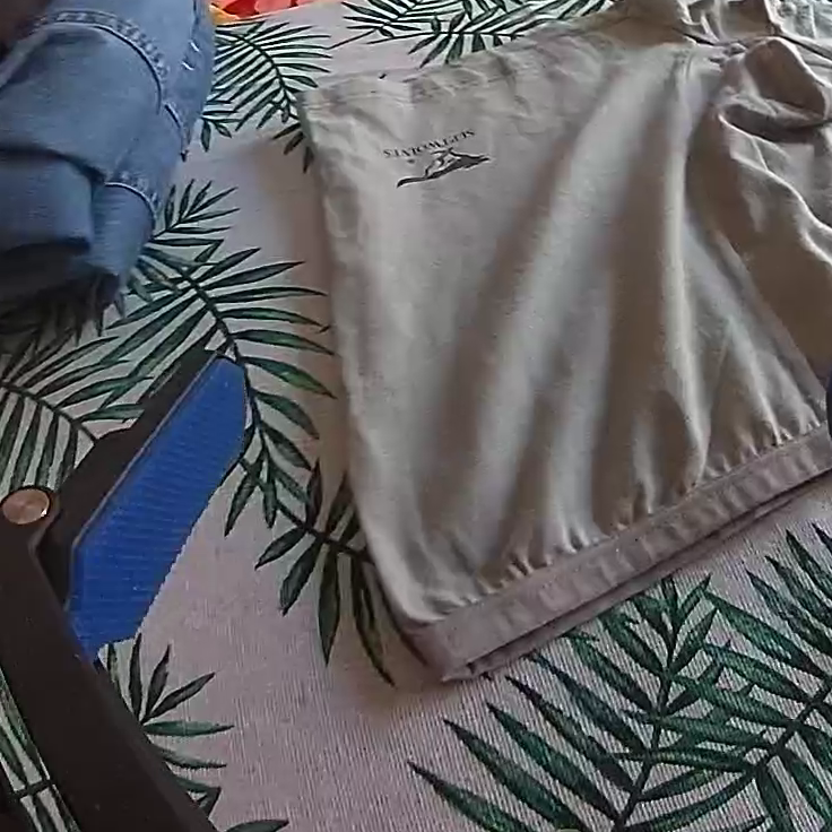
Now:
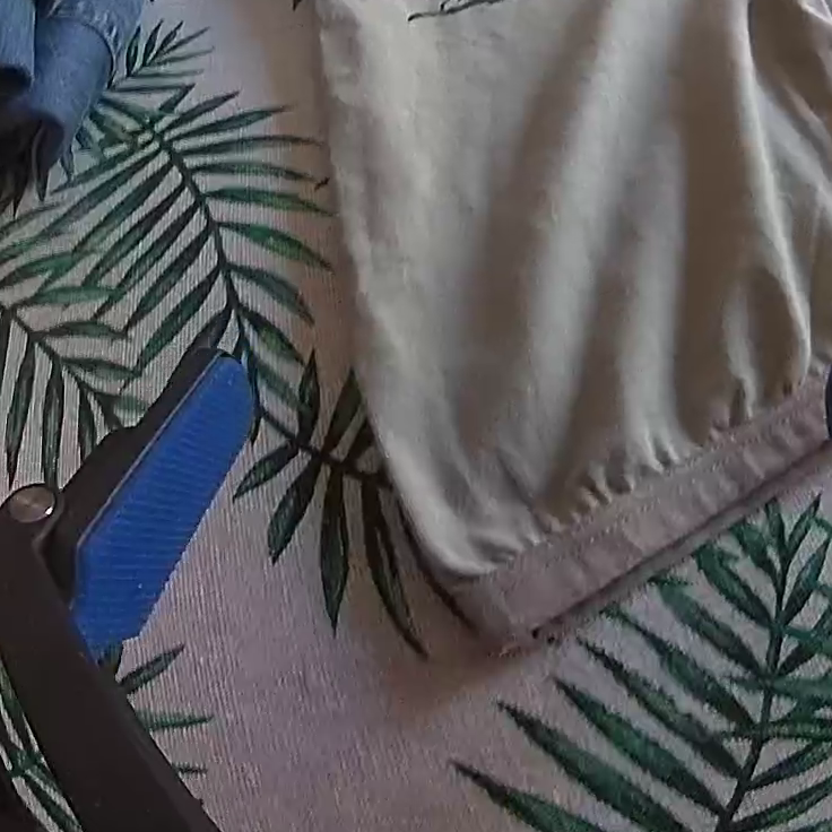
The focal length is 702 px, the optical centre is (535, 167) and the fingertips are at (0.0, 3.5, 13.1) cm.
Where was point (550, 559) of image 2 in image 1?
[483, 613]
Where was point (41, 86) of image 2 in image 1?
[98, 248]
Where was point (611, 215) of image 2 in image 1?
[550, 350]
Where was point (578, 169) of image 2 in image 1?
[527, 312]
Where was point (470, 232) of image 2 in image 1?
[440, 366]
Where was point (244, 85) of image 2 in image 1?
[264, 241]
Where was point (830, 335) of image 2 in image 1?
[724, 446]
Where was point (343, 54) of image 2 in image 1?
[342, 219]
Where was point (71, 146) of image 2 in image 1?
[123, 291]
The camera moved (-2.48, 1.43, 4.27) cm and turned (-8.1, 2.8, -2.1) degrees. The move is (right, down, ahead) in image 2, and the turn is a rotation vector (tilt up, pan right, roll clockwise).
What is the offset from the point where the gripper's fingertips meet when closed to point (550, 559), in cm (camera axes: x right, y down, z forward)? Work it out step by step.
Same point in image 1: (483, 613)
Lens distortion: too large to triangulate
Depth ≈ 10.8 cm
Right of the camera ≈ 0.3 cm
Down from the camera ≈ 6.8 cm
Offset = (right, down, depth) - fingertips = (0.3, 6.8, 10.8) - (0.0, 3.5, 13.1) = (0.3, 3.3, -2.3) cm
Between the fingers? no
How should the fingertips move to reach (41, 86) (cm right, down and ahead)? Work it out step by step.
Same point in image 1: (98, 248)
Lens distortion: too large to triangulate
Depth ≈ 14.8 cm
Right of the camera ≈ -12.8 cm
Down from the camera ≈ -2.1 cm
Offset = (right, down, depth) - fingertips = (-12.8, -2.1, 14.8) - (0.0, 3.5, 13.1) = (-12.8, -5.6, 1.7) cm
Between the fingers? no
